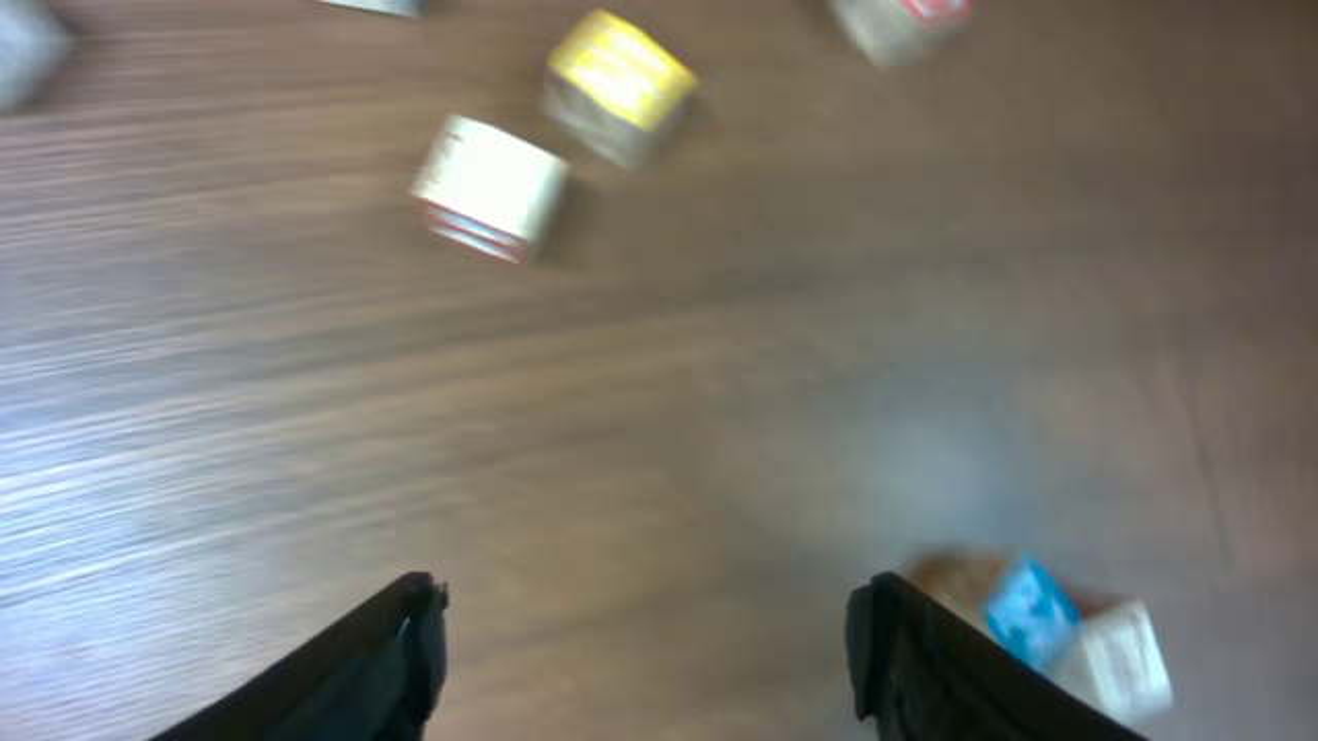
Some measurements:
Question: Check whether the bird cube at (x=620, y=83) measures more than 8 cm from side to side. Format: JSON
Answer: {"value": false}

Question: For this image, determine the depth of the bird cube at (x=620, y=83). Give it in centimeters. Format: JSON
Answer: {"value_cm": 22.1}

